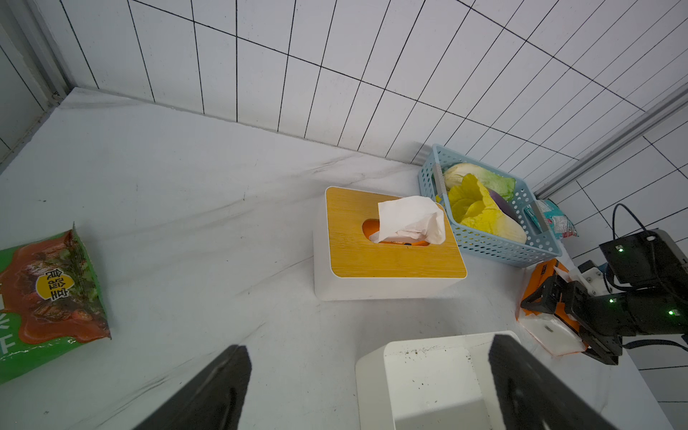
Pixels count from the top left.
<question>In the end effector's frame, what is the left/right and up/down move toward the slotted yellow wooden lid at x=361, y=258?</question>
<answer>Right by 0.007 m and down by 0.092 m</answer>
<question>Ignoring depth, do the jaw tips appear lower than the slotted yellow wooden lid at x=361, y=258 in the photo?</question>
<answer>Yes</answer>
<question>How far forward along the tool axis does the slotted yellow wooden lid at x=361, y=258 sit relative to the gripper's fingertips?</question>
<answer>0.183 m</answer>
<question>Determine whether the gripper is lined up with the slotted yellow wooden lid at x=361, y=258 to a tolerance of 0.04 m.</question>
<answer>No</answer>
